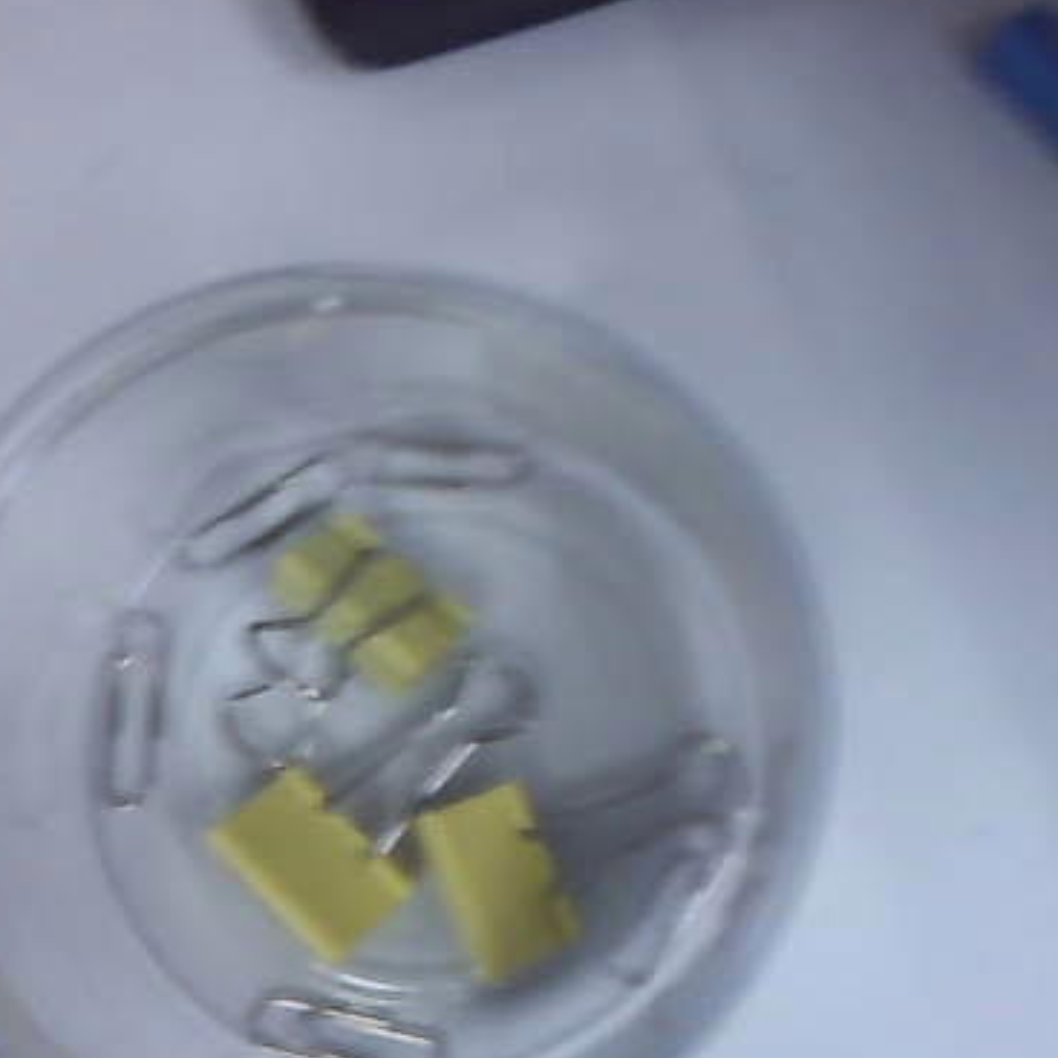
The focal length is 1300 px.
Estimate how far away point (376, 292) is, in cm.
21.0
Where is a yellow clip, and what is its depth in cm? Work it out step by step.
Pixel: (491, 866)
Endpoints: (466, 800), (532, 963)
Apparent size = sqrt((532 - 466)^2 + (963 - 800)^2) = 176 px
True size ≈ 2.6 cm
Depth = focal length * true size / apparent size = 1300 * 2.6 / 176 = 19.2 cm
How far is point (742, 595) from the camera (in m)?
0.212
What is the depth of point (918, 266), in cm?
22.6
